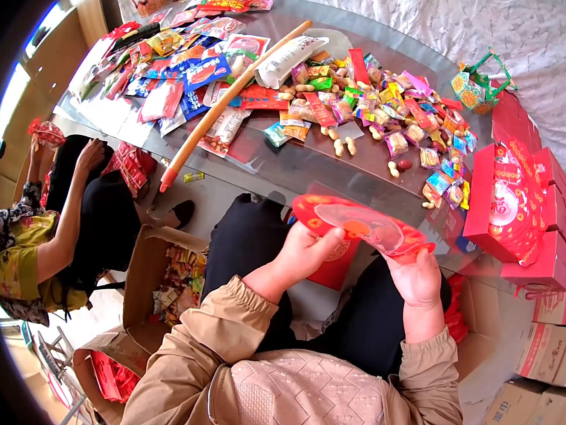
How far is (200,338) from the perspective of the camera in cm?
27.8

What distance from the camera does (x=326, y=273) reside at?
58.9cm

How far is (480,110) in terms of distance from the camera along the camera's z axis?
46.7cm

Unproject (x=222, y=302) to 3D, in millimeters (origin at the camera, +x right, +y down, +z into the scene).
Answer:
(-96, 134, 308)

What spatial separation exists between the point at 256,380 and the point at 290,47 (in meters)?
0.64

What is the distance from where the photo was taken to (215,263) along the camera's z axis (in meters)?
0.38

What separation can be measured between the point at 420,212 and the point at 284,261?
848 mm

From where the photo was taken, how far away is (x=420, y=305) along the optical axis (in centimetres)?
27.7

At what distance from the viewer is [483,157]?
39.7cm

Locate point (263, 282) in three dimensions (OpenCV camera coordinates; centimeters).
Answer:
(-3.2, 10.6, 32.4)

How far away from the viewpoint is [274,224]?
0.39m

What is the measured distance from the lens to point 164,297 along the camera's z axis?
743mm

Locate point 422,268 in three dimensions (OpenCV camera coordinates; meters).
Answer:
(0.177, 0.073, 0.239)

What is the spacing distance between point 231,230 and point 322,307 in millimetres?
598

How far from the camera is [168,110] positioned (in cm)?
43.6

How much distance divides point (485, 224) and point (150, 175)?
116.6 cm

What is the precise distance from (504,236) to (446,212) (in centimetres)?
64.3

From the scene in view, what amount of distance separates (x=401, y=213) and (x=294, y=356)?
2.724 ft
